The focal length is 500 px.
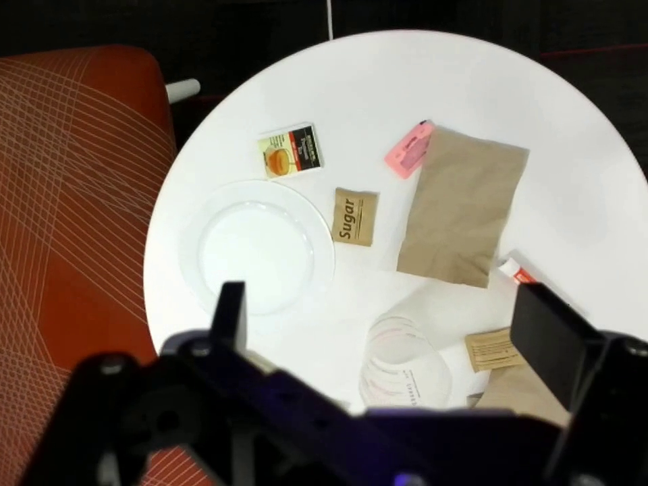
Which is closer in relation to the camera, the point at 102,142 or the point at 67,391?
the point at 67,391

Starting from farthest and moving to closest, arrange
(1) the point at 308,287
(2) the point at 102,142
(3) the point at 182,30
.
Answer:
(3) the point at 182,30
(2) the point at 102,142
(1) the point at 308,287

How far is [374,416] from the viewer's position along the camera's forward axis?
9.5 centimetres

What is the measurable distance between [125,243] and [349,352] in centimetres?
49.6

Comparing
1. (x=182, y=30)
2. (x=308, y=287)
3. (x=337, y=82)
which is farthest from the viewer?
(x=182, y=30)

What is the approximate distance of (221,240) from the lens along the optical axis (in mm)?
590

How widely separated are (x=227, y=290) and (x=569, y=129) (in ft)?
1.723

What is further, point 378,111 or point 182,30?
point 182,30

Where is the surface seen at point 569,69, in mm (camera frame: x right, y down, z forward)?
(585, -417, 1242)

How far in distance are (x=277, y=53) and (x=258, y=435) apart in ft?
4.098

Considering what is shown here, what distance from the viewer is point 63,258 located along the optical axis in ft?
2.935

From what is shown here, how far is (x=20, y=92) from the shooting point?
2.707ft

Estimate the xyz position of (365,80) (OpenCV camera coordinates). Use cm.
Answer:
(4.4, -17.7, 54.6)

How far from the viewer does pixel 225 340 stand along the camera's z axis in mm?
121

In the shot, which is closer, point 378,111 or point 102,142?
point 378,111

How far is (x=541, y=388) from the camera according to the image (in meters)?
0.621

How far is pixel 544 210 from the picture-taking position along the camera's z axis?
580 mm

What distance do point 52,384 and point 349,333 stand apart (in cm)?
69.0

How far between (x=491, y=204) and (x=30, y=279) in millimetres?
822

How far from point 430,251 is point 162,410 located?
0.502m

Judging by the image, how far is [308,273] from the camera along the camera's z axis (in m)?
0.596

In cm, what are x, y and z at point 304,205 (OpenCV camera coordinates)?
(-2.3, -4.4, 57.7)

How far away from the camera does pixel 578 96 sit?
55.3cm
